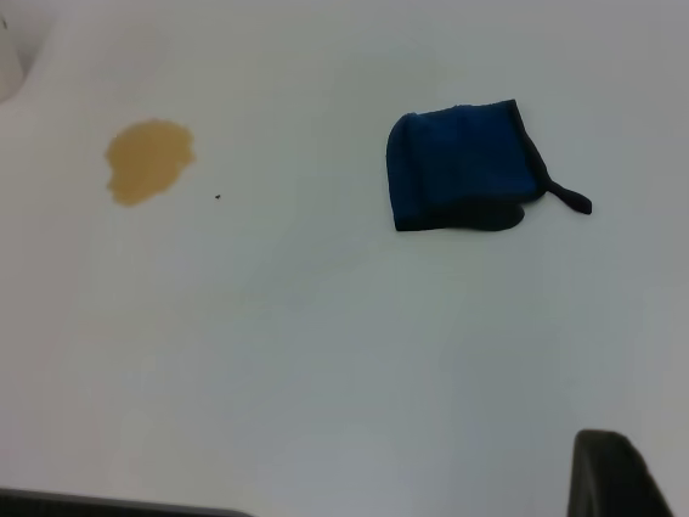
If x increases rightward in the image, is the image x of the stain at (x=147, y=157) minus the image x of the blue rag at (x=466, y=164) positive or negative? Negative
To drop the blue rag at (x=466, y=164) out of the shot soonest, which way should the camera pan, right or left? Left
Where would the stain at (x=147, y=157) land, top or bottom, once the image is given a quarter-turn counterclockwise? Bottom
